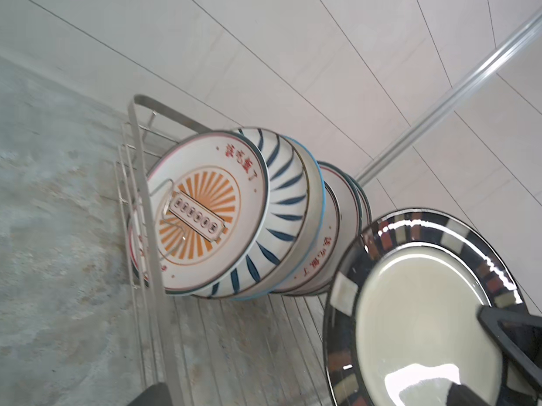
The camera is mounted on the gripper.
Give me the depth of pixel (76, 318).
11.1 inches
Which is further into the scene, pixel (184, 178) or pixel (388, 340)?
pixel (184, 178)
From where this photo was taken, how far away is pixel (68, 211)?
13.7 inches
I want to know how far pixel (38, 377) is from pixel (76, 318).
2.0 inches
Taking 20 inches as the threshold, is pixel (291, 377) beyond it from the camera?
nope
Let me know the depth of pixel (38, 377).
9.4 inches
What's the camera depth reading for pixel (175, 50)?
20.1 inches
